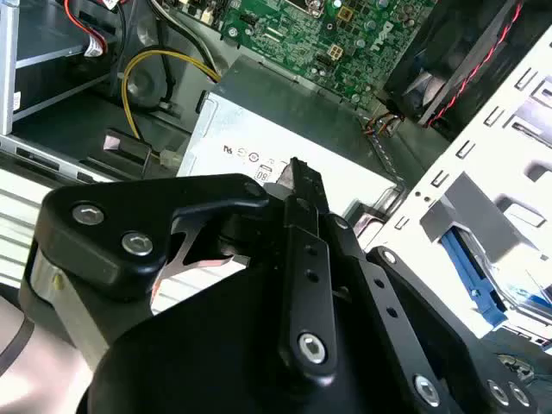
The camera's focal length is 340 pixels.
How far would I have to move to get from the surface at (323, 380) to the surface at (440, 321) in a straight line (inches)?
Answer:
approx 2.1 inches
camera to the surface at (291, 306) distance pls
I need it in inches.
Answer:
It's about 2.8 inches away.
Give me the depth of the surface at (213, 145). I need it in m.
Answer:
0.216 meters from the camera.
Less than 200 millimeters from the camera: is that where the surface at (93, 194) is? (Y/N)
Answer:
Y
